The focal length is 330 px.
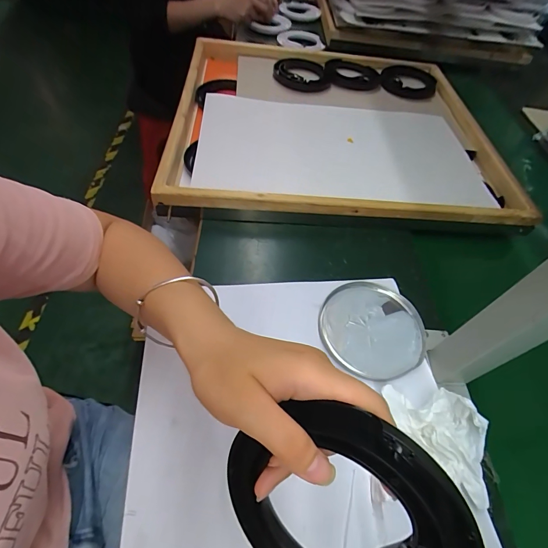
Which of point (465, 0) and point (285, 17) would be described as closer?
point (465, 0)

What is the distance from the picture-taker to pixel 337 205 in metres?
0.498

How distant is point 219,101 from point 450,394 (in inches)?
26.92

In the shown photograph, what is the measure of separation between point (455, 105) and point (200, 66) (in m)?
0.613

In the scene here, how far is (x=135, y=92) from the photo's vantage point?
1349 millimetres

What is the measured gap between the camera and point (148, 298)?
266mm

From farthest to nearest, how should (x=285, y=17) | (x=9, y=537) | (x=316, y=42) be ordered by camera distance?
(x=285, y=17) → (x=316, y=42) → (x=9, y=537)

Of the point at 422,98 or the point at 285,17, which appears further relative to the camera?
the point at 285,17

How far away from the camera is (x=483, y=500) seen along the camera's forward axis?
30.7 cm

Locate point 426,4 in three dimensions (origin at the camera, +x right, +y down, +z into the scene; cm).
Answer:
(37.1, -65.5, 80.8)

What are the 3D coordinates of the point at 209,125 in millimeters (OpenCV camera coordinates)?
(-155, -354, 794)

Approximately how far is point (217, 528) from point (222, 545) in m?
0.013

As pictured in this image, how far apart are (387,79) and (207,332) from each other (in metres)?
0.828

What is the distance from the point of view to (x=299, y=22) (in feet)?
3.392

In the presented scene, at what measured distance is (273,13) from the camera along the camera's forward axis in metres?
1.101

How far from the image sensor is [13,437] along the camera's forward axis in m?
0.207

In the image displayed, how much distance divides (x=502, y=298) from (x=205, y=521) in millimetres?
325

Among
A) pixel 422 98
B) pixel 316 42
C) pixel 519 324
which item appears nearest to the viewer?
pixel 519 324

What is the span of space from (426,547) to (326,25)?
1.230m

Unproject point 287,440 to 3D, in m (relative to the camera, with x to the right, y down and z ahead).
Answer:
(0.006, 0.082, 0.162)

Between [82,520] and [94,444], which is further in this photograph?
[94,444]

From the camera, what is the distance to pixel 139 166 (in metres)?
1.930

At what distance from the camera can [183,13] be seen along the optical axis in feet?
3.246
